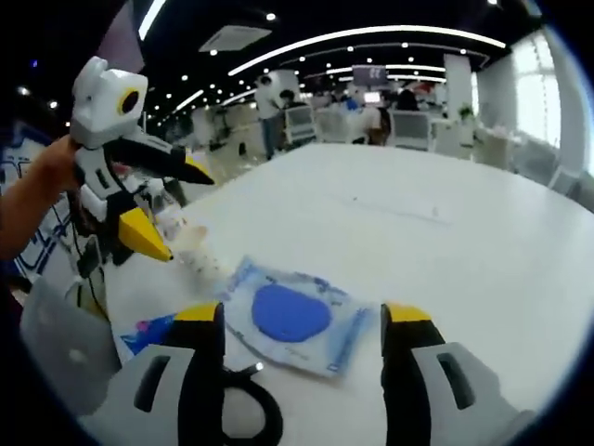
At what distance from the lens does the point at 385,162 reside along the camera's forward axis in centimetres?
67.6

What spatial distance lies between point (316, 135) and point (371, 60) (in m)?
3.46

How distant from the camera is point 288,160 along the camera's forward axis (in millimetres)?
868

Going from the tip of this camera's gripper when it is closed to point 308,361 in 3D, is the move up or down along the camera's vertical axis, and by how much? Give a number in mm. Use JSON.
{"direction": "down", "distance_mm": 90}

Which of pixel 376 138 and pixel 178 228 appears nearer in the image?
pixel 178 228

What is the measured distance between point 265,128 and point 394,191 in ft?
11.23

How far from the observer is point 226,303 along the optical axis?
249 millimetres

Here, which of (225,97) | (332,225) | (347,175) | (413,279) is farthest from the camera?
(225,97)

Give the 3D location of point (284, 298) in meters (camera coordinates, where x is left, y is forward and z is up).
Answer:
(0.022, 0.246, -0.105)

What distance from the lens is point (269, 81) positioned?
301.6cm

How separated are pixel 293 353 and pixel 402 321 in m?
0.15

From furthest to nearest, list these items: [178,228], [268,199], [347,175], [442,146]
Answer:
[442,146], [347,175], [268,199], [178,228]

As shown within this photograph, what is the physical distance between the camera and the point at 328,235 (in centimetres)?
36.5

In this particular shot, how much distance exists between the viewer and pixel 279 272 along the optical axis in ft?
0.95

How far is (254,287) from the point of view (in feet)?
0.89

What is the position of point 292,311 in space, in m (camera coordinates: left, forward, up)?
(0.010, 0.226, -0.114)

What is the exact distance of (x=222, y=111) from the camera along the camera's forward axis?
4378mm

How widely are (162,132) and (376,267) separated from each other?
5943mm

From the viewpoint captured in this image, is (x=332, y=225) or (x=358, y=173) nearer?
(x=332, y=225)

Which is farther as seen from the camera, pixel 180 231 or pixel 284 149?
pixel 284 149

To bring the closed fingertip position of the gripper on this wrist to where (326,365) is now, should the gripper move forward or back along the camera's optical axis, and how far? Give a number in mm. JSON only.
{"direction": "forward", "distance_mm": 29}

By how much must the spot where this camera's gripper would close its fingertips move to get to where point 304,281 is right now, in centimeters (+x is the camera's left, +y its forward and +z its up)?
(0.5, 14.6, -3.3)

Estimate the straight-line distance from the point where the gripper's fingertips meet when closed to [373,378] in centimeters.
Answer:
12.8

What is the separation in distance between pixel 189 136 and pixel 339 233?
555.0 cm

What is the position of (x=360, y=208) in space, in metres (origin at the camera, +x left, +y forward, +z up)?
(-0.133, 0.425, 0.025)

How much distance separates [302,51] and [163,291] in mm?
5502

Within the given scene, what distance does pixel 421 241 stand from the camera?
0.995 ft
